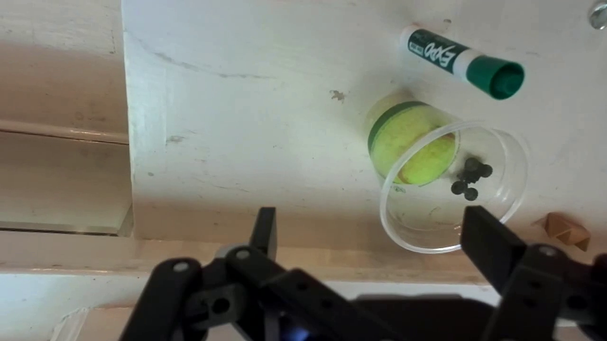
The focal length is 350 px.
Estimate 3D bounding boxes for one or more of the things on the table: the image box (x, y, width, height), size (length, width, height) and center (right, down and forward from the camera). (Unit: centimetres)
green expo marker: [400, 25, 124, 74], [1.9, 1.5, 12.0], [8.6, -7.2, 21.2] cm

